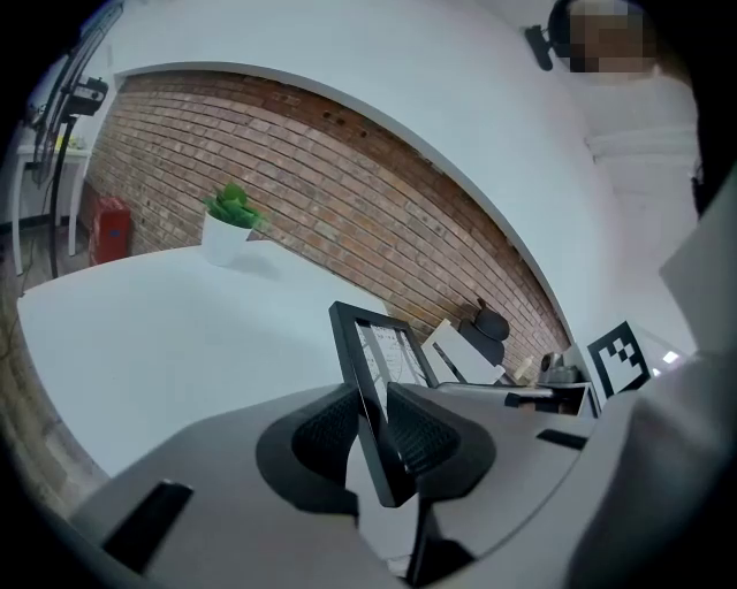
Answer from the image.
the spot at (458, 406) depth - 7.0 cm
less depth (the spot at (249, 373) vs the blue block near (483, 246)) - no blue block in this image
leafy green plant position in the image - (232, 220)
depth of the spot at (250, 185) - 59.1 cm
